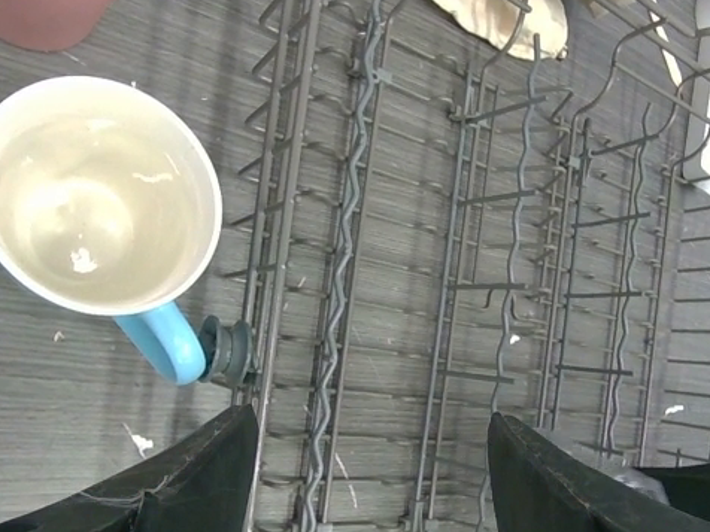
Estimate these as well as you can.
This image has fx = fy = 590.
Question: If the pink mug located at x=32, y=21 switched sides relative to the gripper, would it end up on the camera's left?
Answer: no

Question: With scissors working down from the picture's top, which of the glossy blue mug located at x=132, y=237 or the pink mug located at x=32, y=21 do they reach first?
Answer: the pink mug

